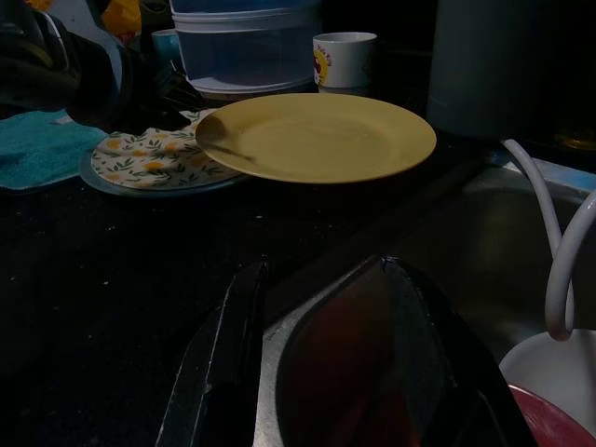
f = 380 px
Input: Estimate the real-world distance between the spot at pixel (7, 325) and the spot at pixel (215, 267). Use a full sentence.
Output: The distance separating the spot at pixel (7, 325) and the spot at pixel (215, 267) is roughly 12.1cm.
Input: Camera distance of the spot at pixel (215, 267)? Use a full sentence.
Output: As far as I can tell, the spot at pixel (215, 267) is 24.8cm from the camera.
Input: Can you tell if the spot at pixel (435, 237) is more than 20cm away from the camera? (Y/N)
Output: Y.
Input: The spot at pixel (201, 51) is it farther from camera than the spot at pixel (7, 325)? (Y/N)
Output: Y.
